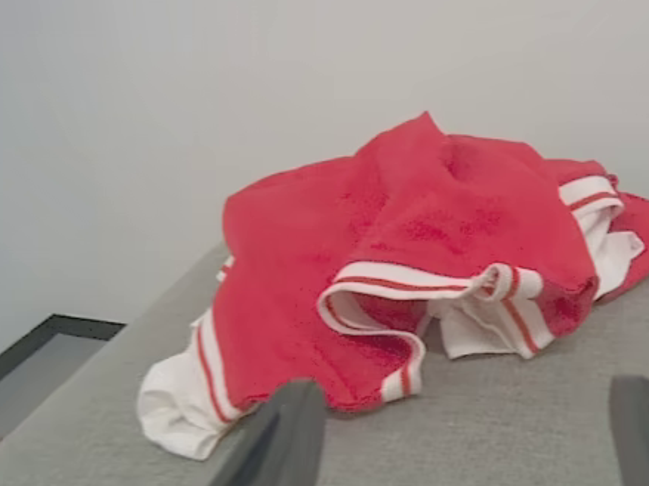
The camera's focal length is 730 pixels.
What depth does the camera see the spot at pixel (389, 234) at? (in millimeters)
It's 314 millimeters away.
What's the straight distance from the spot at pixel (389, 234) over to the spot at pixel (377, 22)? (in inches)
That's roughly 14.3 inches.
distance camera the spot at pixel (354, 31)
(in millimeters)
The spot at pixel (354, 31) sits about 640 millimeters away.
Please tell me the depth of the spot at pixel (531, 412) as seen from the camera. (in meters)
The spot at pixel (531, 412) sits about 0.282 meters away.
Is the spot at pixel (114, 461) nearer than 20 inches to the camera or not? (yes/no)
yes
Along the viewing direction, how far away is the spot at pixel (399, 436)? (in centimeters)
28.6 centimeters from the camera.
